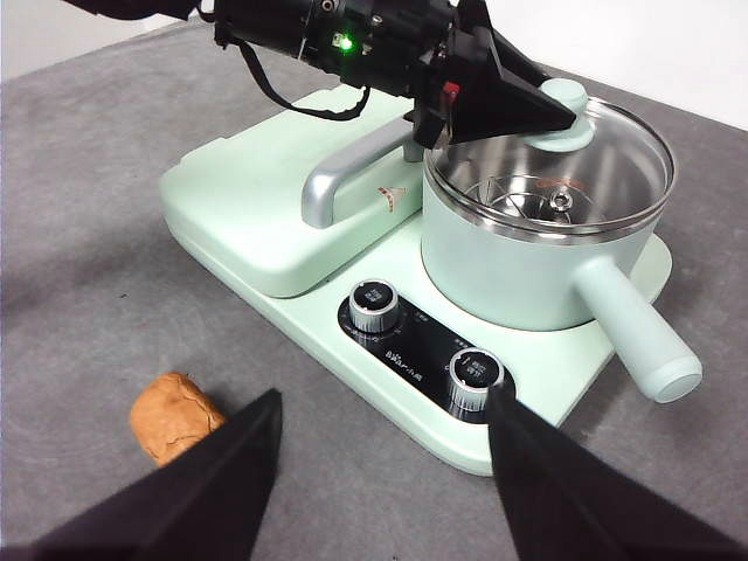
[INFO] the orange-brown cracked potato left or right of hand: Left.
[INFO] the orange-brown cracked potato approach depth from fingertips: 17 centimetres.
